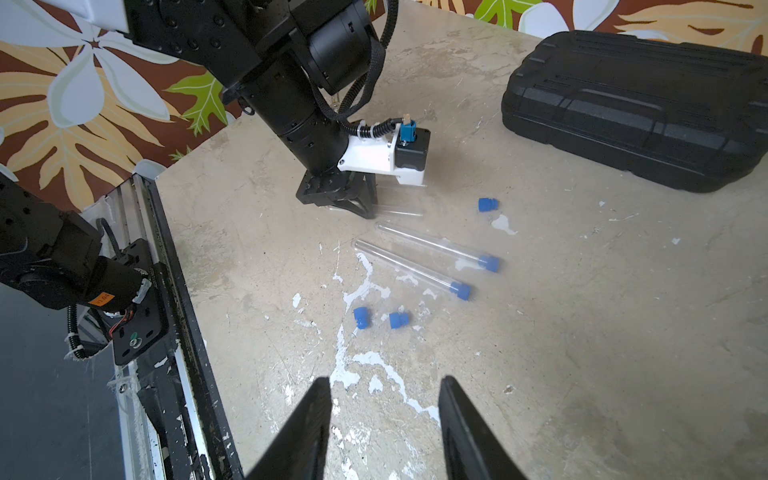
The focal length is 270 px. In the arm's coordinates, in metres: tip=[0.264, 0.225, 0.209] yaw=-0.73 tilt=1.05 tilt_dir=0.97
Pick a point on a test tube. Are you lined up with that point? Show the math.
Test tube: at (436, 279)
Going straight down, the gripper lands at: (429, 413)
Error right in the image ≈ 0.020 m
Error up in the image ≈ 0.126 m
Image right, in the arm's axes = (cos(yaw), sin(yaw)) = (cos(-0.73), sin(-0.73)) = (0.745, -0.667)
Image up, in the arm's axes = (-sin(yaw), cos(yaw)) = (0.667, 0.745)
Move = error right × image right + error up × image up = 0.020 × (0.745, -0.667) + 0.126 × (0.667, 0.745) = (0.099, 0.081) m
Goal = tip + move = (0.264, 0.225) + (0.099, 0.081) = (0.363, 0.306) m
Length of the move = √(0.099² + 0.081²) = 0.128 m
Lined up (within 0.02 m)? 0.128 ≥ 0.02, so no
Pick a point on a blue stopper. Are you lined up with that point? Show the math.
Blue stopper: at (486, 204)
Going straight down, the gripper lands at: (429, 413)
Error right in the image ≈ 0.091 m
Error up in the image ≈ 0.207 m
Image right, in the arm's axes = (cos(yaw), sin(yaw)) = (cos(-0.73), sin(-0.73)) = (0.745, -0.667)
Image up, in the arm's axes = (-sin(yaw), cos(yaw)) = (0.667, 0.745)
Move = error right × image right + error up × image up = 0.091 × (0.745, -0.667) + 0.207 × (0.667, 0.745) = (0.206, 0.094) m
Goal = tip + move = (0.264, 0.225) + (0.206, 0.094) = (0.470, 0.319) m
Length of the move = √(0.206² + 0.094²) = 0.226 m
Lined up (within 0.02 m)? 0.226 ≥ 0.02, so no
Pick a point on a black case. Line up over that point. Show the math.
Black case: at (657, 109)
Going straight down, the gripper lands at: (429, 413)
Error right in the image ≈ 0.259 m
Error up in the image ≈ 0.246 m
Image right, in the arm's axes = (cos(yaw), sin(yaw)) = (cos(-0.73), sin(-0.73)) = (0.745, -0.667)
Image up, in the arm's axes = (-sin(yaw), cos(yaw)) = (0.667, 0.745)
Move = error right × image right + error up × image up = 0.259 × (0.745, -0.667) + 0.246 × (0.667, 0.745) = (0.357, 0.011) m
Goal = tip + move = (0.264, 0.225) + (0.357, 0.011) = (0.621, 0.236) m
Length of the move = √(0.357² + 0.011²) = 0.357 m
Lined up already (within 0.02 m)? 0.357 ≥ 0.02, so no
